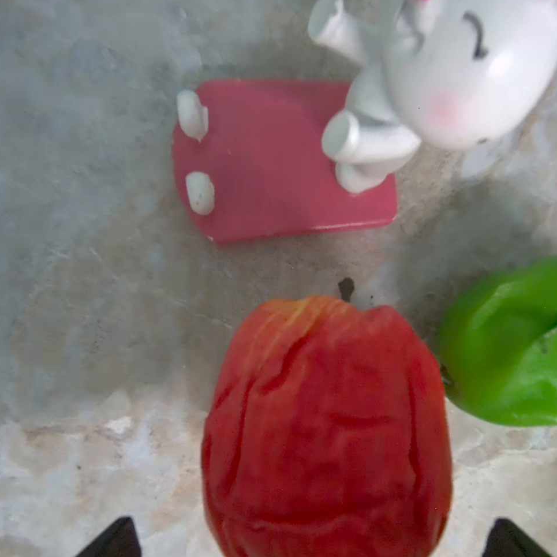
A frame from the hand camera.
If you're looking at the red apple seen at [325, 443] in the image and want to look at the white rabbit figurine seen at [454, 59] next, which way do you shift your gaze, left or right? Right
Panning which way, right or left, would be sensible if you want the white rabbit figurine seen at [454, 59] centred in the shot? Right
